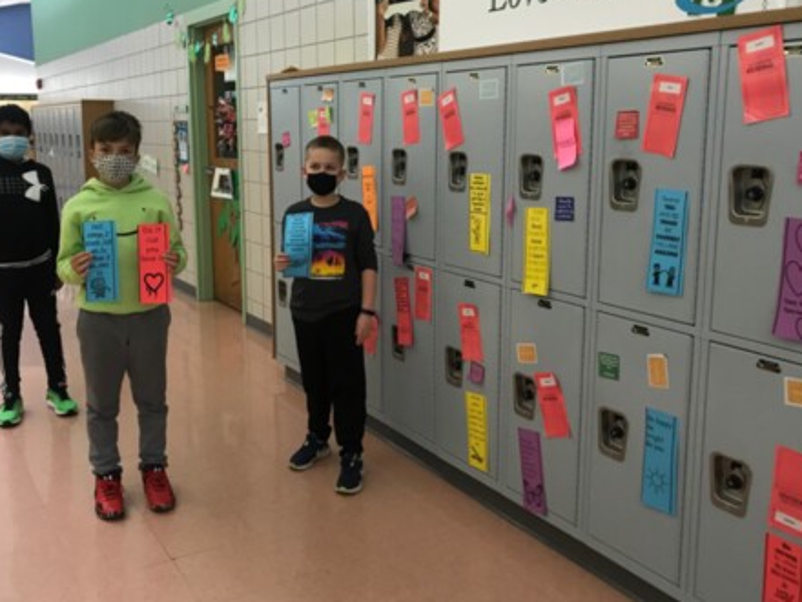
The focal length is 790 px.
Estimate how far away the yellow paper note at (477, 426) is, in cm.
283.8
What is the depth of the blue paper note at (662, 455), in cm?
214.5
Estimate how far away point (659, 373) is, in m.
2.127
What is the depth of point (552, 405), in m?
2.490
